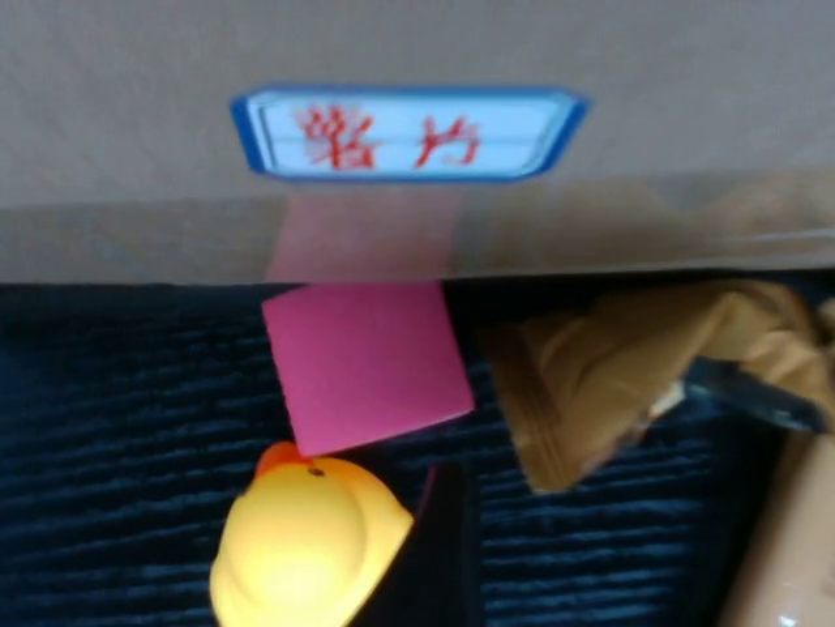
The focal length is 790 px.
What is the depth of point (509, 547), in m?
0.185
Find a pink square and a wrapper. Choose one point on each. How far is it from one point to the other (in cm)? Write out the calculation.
Pink square: pixel (364, 359), depth ≈ 15.9 cm
Wrapper: pixel (613, 372), depth ≈ 16.0 cm
Difference in the image plane ≈ 5.1 cm
Depth difference = 16.0 − 15.9 = 0.1 cm
Total distance = √(difference in the image plane² + depth difference²) = √(5.1² + 0.1²) = 5.1 cm
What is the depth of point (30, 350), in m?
0.192
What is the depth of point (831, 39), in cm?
7.0
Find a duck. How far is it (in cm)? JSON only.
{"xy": [305, 547], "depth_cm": 14.9}
